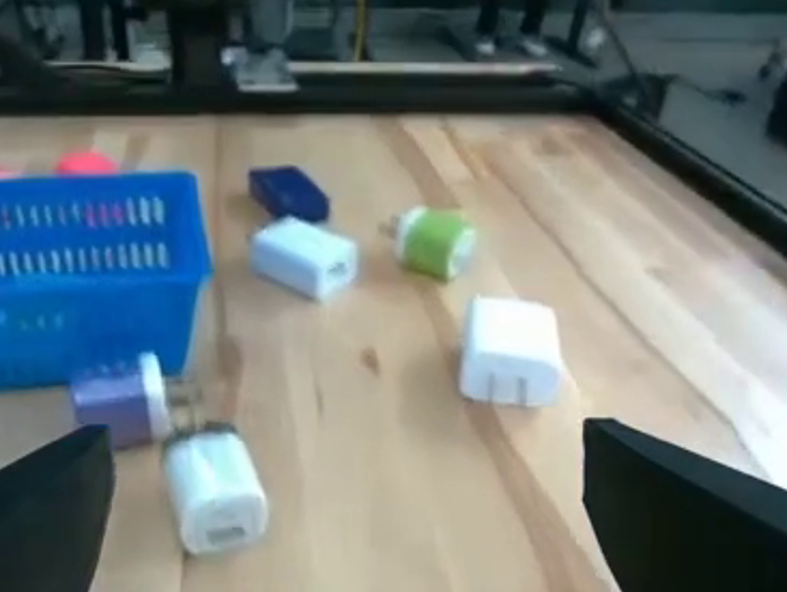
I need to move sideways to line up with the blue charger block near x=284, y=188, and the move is 2.0 centimeters left.
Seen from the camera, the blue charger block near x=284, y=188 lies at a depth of 45.5 centimeters.
